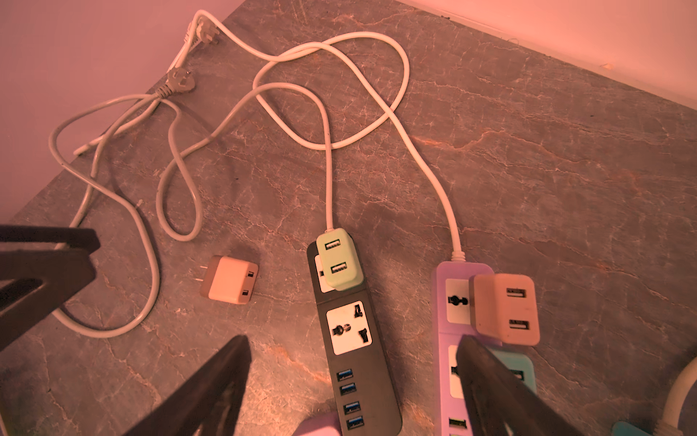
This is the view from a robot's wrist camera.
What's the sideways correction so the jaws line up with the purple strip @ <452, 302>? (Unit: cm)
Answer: right by 8.8
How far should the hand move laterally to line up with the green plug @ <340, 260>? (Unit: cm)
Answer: left by 0.7
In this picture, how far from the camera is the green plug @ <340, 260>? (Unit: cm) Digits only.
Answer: 19.0
